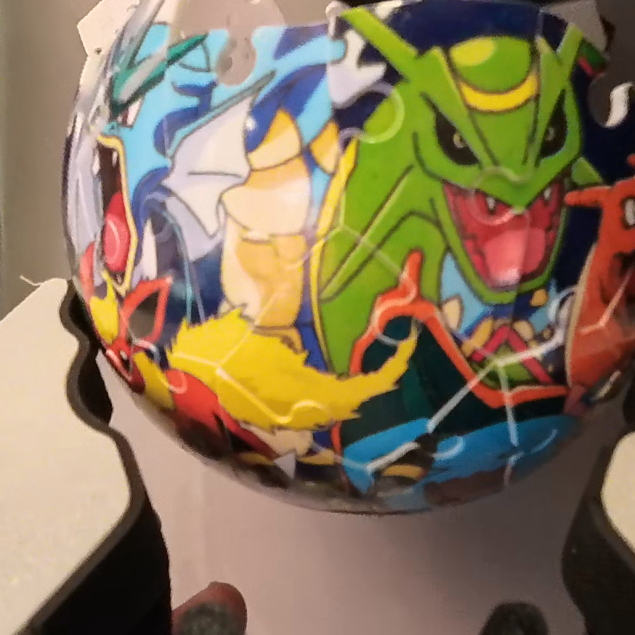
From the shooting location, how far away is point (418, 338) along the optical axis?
0.071m

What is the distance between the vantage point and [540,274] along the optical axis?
0.227ft

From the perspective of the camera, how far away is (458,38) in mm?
62

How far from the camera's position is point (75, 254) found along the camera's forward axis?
0.322 ft

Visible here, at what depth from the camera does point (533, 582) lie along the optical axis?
0.635 ft

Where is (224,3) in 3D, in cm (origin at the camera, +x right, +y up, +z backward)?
(-1.2, 4.2, -7.8)

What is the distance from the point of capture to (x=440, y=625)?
0.199 metres

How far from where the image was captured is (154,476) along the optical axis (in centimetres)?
21.9

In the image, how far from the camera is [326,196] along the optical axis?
6.6 centimetres

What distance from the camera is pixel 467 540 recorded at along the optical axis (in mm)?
198

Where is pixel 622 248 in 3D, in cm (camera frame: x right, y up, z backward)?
(4.0, 0.9, -7.3)
